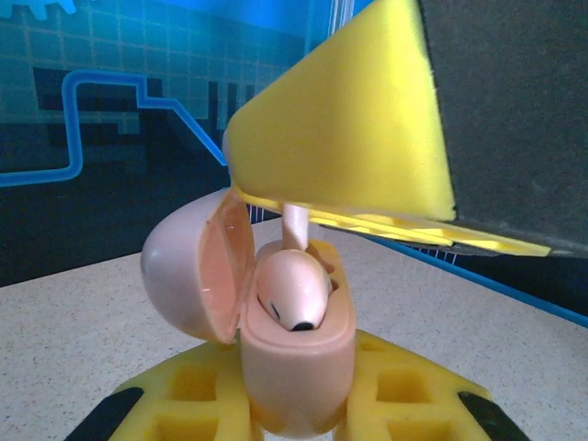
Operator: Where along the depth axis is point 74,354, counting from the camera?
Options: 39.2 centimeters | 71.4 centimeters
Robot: 39.2 centimeters
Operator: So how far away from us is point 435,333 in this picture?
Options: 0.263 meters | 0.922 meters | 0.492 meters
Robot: 0.492 meters
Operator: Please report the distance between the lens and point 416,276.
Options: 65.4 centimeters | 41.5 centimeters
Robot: 65.4 centimeters
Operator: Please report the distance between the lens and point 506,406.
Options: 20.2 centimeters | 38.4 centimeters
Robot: 38.4 centimeters
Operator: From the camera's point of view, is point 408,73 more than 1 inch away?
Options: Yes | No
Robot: Yes
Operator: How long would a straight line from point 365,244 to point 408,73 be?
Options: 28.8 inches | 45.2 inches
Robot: 28.8 inches
